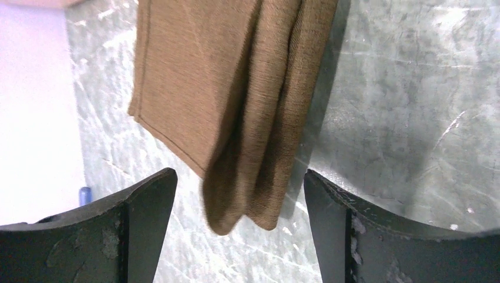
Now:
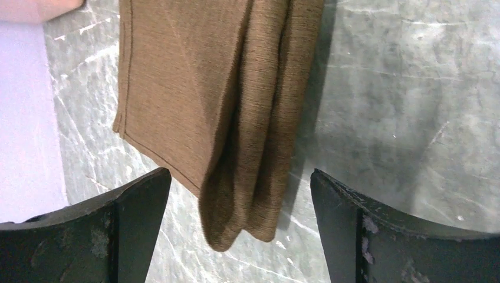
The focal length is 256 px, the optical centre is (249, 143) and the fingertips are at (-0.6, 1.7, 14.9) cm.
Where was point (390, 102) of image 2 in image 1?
[404, 90]
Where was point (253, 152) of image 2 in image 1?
[258, 142]
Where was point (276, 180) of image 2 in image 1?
[280, 171]
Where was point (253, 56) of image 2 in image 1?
[262, 46]
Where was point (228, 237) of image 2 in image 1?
[228, 222]
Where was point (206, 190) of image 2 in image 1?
[210, 176]
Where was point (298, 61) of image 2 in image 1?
[307, 54]
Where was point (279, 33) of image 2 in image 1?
[289, 25]
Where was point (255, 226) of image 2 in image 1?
[257, 214]
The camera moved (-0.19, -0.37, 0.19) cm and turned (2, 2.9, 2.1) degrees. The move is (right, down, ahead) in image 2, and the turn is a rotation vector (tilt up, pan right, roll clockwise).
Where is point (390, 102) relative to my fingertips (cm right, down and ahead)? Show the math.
Match in image 1: (404, 90)
Lens distortion: small
Without the rotation = (404, 90) rotated by (-2, -2.9, -2.1) degrees = (384, 95)
Shift in y = 95 - 102 = -7 px, too small to triangulate
Depth ≈ 13.0 cm
Right of the camera = (x - centre x) * depth / focal length = (390 - 249) * 13.0 / 256 = 7.2 cm
Down from the camera = (y - centre y) * depth / focal length = (102 - 143) * 13.0 / 256 = -2.1 cm
From the fingertips = (right, down, depth) - fingertips = (7.2, -2.1, 13.0) - (-0.6, 1.7, 14.9) = (7.8, -3.8, -1.9) cm
Between the fingers? no
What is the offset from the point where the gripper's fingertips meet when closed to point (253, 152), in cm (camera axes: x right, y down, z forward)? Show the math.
Match in image 1: (258, 142)
Lens distortion: small
Without the rotation = (258, 142) rotated by (-2, -2.9, -2.1) degrees = (245, 151)
Shift in x = 245 - 253 = -8 px, too small to triangulate
Depth ≈ 15.2 cm
Right of the camera = (x - centre x) * depth / focal length = (253 - 249) * 15.2 / 256 = 0.2 cm
Down from the camera = (y - centre y) * depth / focal length = (152 - 143) * 15.2 / 256 = 0.5 cm
From the fingertips = (right, down, depth) - fingertips = (0.2, 0.5, 15.2) - (-0.6, 1.7, 14.9) = (0.8, -1.2, 0.3) cm
Between the fingers? maybe
